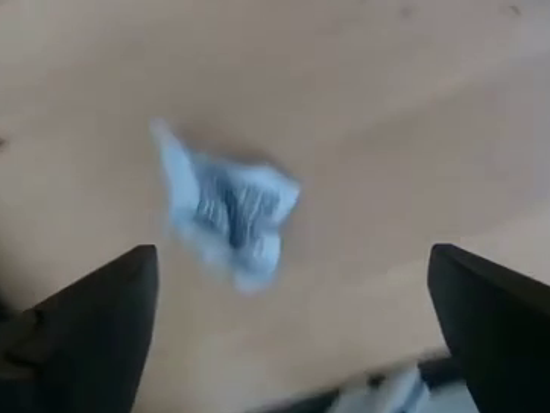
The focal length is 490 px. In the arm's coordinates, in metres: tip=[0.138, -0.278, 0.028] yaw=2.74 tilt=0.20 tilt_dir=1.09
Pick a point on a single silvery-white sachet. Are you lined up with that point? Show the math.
Single silvery-white sachet: pixel (228, 207)
Spot straight below the gripper: (286, 204)
Error right in the picture ≈ -0.014 m
Error up in the picture ≈ 0.000 m
Picture right, in the arm's axes = (cos(yaw), sin(yaw)) = (cos(2.74), sin(2.74)) = (-0.920, 0.391)
Picture up, in the arm's axes = (-sin(yaw), cos(yaw)) = (-0.391, -0.920)
Move = error right × picture right + error up × picture up = -0.014 × (-0.920, 0.391) + 0.000 × (-0.391, -0.920) = (0.013, -0.005) m
Target = tip + move = (0.138, -0.278) + (0.013, -0.005) = (0.151, -0.283) m
Length of the move = √(0.013² + (-0.005)²) = 0.014 m
Lined up (within 0.02 m)? 0.014 < 0.02, so yes
